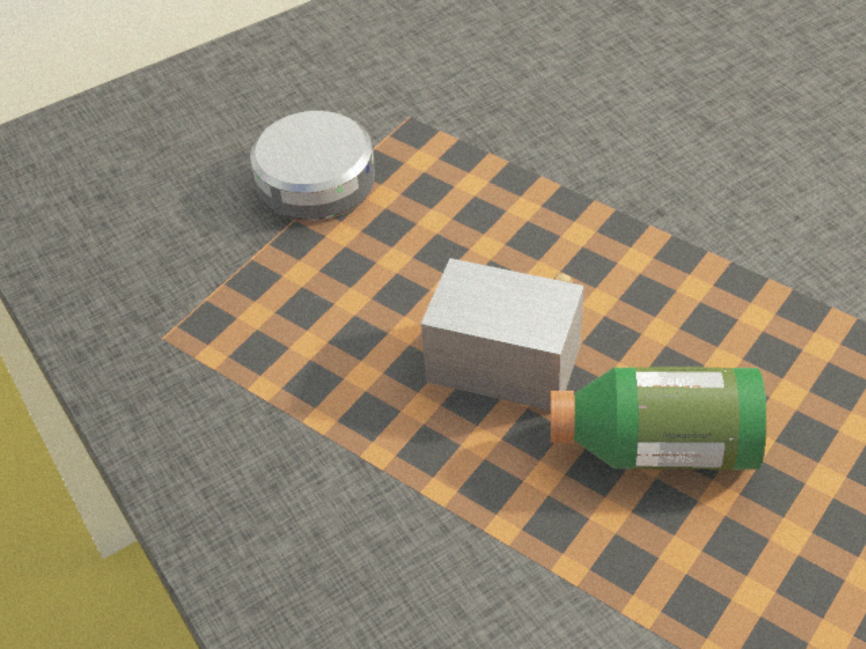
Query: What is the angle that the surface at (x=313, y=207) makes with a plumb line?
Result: 0°
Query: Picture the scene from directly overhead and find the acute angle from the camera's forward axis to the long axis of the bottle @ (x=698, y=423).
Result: 83°
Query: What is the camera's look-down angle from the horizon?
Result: 49°
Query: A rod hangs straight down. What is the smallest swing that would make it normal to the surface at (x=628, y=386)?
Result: 2°
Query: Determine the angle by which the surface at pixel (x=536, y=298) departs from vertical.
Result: 90°
